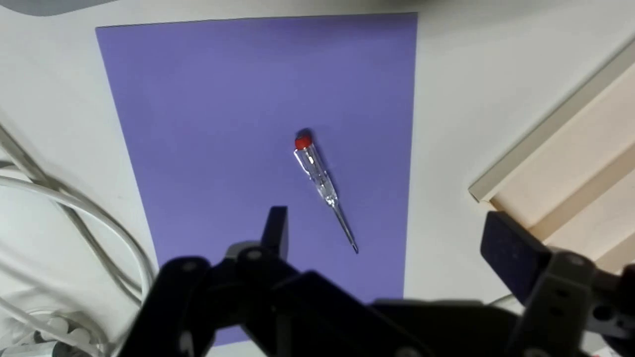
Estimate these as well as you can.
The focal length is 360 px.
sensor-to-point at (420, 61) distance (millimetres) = 313
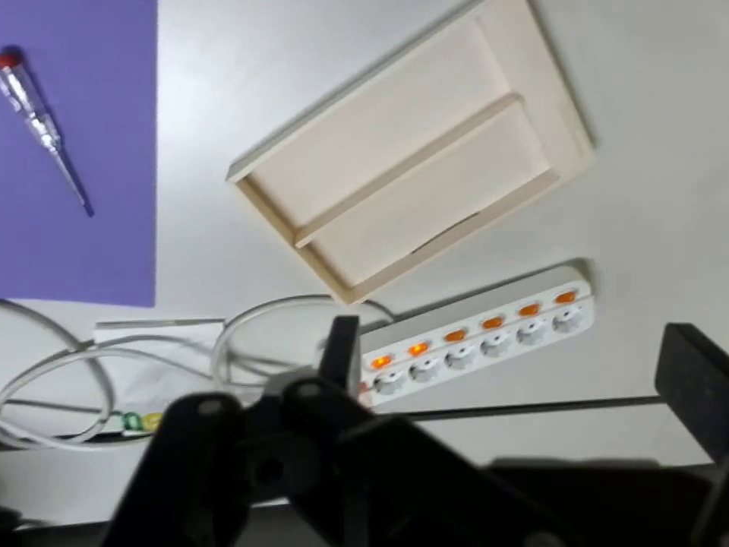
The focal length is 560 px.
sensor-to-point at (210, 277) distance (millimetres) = 572
